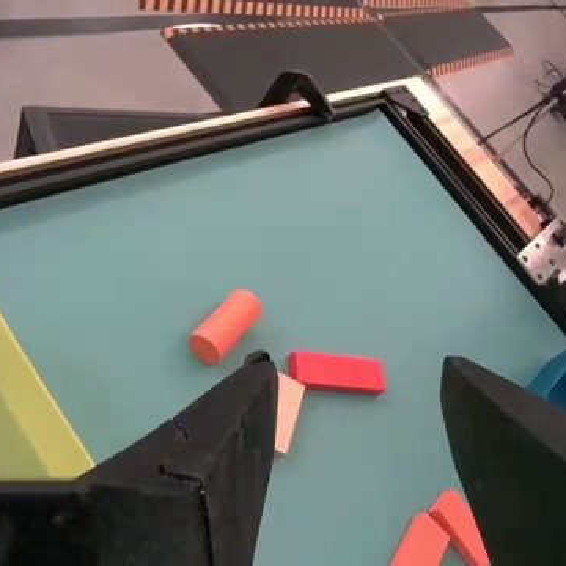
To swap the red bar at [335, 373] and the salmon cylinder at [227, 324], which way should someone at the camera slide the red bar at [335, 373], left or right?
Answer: Left
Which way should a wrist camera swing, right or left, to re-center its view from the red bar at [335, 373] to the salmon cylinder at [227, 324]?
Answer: Left
